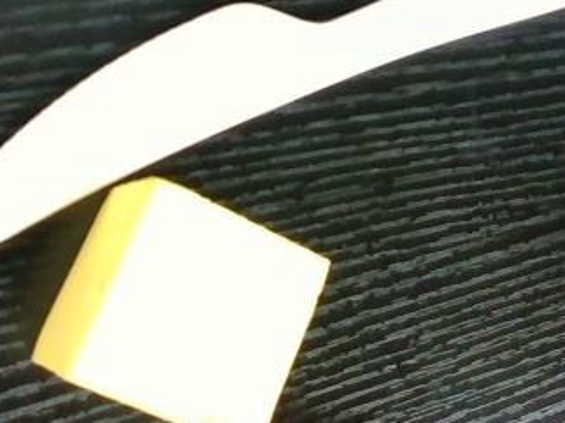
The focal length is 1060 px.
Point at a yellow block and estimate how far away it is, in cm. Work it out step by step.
Location: (183, 311)
Edge pixels: (139, 410), (234, 212)
Size in the image = √((234 − 139)² + (410 − 212)²) = 220 px
Actual size ≈ 3.5 cm
Depth = focal length × actual size / size in the image = 1060 × 3.5 / 220 = 16.9 cm
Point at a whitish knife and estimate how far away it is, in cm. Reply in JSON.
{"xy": [299, 58], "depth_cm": 22.1}
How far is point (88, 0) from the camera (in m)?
0.209
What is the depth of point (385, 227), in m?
0.232
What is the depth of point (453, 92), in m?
0.243
